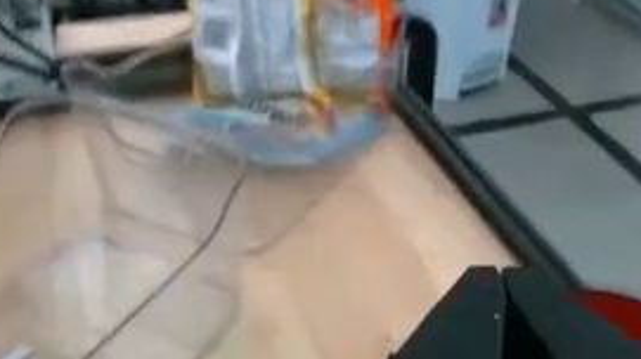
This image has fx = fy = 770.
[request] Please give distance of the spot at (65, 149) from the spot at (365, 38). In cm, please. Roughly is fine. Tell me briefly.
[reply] Between the spot at (65, 149) and the spot at (365, 38), the distance is 27cm.
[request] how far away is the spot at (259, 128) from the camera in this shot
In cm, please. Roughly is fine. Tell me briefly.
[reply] The spot at (259, 128) sits 61cm from the camera.
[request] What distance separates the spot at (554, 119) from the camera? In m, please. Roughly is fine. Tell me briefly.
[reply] Seen from the camera, the spot at (554, 119) lies at a depth of 2.39m.
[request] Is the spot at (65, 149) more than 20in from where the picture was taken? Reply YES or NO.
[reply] YES
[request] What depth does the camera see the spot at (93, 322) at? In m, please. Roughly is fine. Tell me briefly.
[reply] The spot at (93, 322) lies at roughly 0.51m from the camera.
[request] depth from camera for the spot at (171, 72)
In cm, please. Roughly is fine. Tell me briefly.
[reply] The camera sees the spot at (171, 72) at a depth of 66cm.
